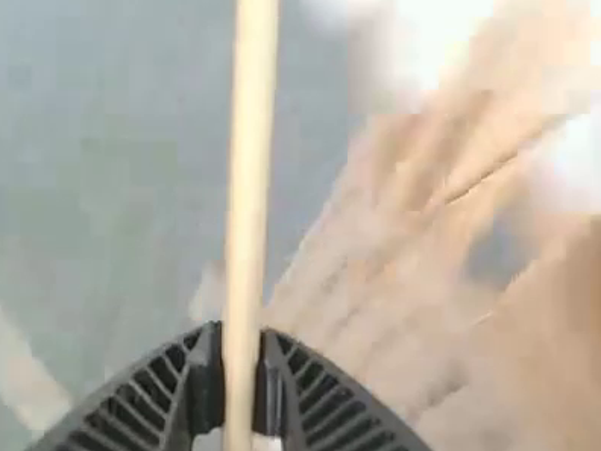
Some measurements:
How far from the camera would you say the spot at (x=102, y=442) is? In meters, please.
0.095
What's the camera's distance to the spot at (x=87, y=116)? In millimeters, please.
448
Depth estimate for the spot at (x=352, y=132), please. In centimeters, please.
50.8
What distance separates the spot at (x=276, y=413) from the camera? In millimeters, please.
117
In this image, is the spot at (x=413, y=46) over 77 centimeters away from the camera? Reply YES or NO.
NO
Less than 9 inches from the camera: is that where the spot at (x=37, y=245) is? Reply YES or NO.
NO
